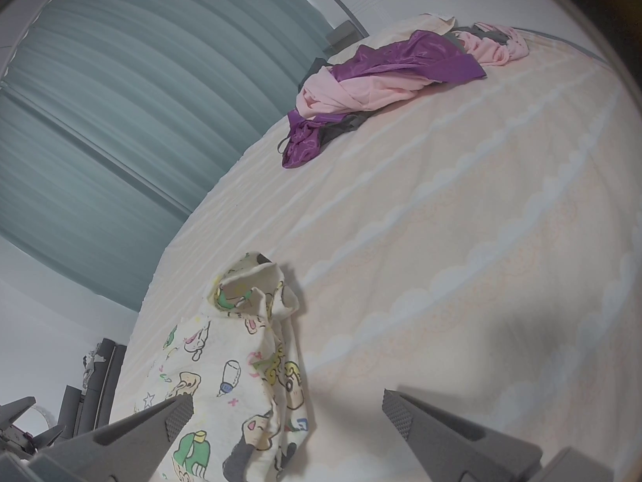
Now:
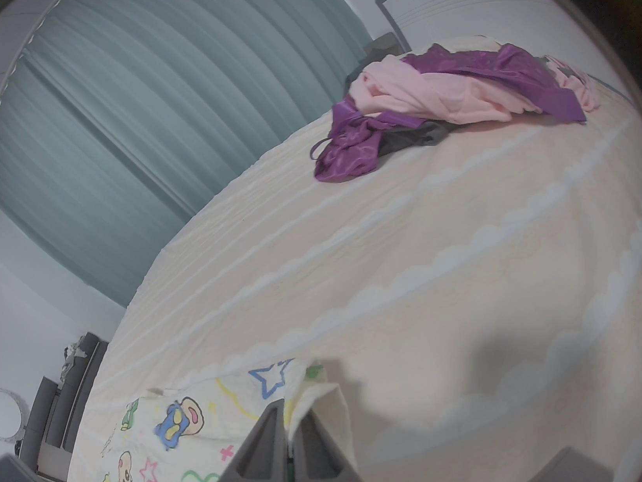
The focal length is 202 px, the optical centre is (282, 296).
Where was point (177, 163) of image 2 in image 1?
[168, 168]
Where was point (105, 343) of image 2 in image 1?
[122, 346]
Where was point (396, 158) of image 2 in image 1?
[332, 144]
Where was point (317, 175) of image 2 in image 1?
[284, 164]
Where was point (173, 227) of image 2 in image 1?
[171, 227]
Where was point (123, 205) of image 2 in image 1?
[123, 213]
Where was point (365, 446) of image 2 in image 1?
[301, 278]
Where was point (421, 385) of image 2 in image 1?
[322, 247]
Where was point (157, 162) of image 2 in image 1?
[149, 169]
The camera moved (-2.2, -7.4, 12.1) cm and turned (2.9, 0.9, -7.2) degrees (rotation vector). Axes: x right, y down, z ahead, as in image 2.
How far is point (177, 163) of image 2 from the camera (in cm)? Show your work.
Same point in image 1: (168, 168)
Lens distortion: too large to triangulate
Depth ~ 113.5 cm
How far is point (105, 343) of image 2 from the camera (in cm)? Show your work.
Same point in image 1: (122, 346)
Lens distortion: too large to triangulate
Depth ~ 169.8 cm
